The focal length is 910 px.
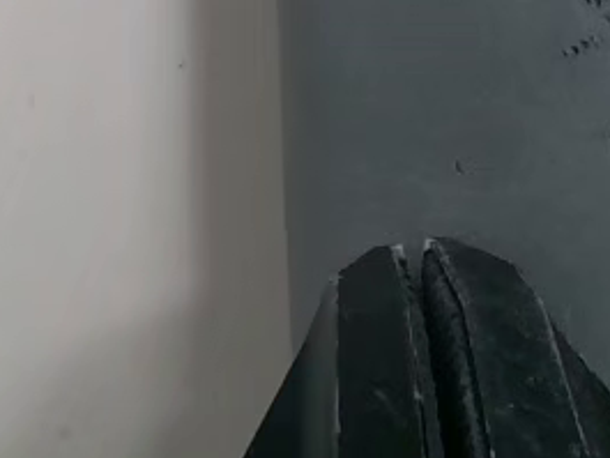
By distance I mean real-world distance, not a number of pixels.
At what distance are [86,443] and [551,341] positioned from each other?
67 mm

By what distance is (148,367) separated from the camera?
120mm

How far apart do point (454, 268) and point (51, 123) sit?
2.77 inches

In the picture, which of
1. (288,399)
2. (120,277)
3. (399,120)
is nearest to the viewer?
(288,399)

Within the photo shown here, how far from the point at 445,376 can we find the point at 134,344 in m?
0.060

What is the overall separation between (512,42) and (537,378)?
4.6 cm

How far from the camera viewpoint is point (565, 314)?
9.2 cm

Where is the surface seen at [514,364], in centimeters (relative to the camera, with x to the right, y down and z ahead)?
(1.6, 1.0, 7.0)

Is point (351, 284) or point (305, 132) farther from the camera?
point (305, 132)

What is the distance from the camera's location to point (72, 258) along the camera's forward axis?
0.408ft

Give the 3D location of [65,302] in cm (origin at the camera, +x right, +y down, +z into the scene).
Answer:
(-3.2, 1.0, 12.3)

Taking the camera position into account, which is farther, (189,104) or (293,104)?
(189,104)

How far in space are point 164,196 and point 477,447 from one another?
7.4 cm

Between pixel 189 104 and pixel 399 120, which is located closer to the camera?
pixel 399 120

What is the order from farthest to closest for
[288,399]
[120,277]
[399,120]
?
1. [120,277]
2. [399,120]
3. [288,399]

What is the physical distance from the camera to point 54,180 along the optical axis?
12.8 centimetres

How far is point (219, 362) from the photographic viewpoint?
0.121m

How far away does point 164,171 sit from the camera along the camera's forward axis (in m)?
0.128

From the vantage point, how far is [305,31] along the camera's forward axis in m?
0.110

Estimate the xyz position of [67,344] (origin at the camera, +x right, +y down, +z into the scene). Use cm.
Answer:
(-3.1, 1.5, 12.1)

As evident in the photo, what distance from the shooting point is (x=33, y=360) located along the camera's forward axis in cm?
12.1

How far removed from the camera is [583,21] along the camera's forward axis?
10.1 centimetres
